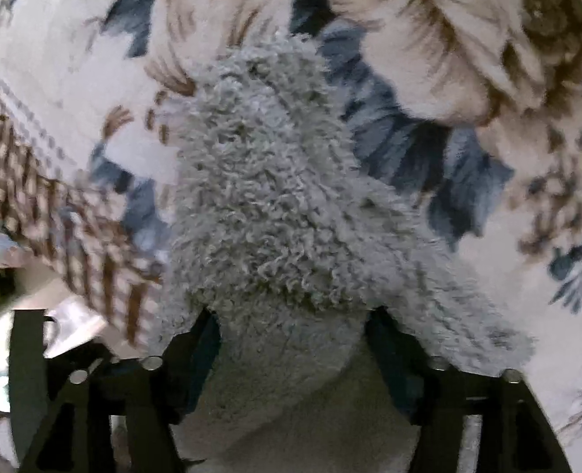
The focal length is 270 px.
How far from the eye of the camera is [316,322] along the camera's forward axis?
126 millimetres

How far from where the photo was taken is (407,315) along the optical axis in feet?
0.39

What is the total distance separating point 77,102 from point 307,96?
197 mm

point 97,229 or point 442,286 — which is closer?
point 442,286

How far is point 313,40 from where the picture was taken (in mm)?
92

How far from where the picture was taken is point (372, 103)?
0.326 feet

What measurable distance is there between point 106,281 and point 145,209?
0.11 m

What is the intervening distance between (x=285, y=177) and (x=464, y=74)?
8.8 cm

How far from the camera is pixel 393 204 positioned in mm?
113

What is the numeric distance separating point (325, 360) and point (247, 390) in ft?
0.14

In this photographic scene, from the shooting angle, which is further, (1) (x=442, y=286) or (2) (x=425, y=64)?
(1) (x=442, y=286)

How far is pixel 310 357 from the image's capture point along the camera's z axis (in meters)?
0.13

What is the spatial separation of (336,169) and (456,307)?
91mm

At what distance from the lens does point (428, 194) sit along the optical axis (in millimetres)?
107

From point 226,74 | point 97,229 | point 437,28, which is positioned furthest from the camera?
point 97,229

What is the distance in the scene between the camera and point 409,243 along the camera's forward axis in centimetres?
11.7

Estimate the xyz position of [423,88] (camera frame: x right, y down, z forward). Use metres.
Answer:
(0.052, -0.058, 0.087)

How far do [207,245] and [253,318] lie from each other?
0.135 feet

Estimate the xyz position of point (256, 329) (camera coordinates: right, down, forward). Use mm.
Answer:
(-17, 45, 126)

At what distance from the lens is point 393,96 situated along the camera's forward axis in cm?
9.4

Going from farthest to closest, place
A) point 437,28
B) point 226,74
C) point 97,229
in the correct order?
point 97,229 → point 226,74 → point 437,28

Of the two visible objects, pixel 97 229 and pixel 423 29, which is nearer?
pixel 423 29

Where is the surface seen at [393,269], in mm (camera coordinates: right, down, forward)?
(47, 15, 119)
